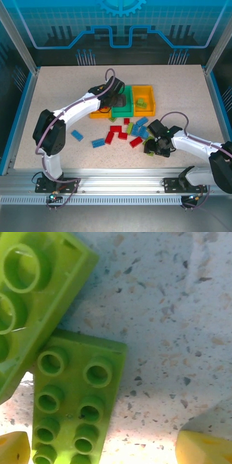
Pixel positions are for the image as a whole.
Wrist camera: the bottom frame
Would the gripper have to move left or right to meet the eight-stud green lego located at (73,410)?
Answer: The lateral correction needed for the eight-stud green lego located at (73,410) is to the left.
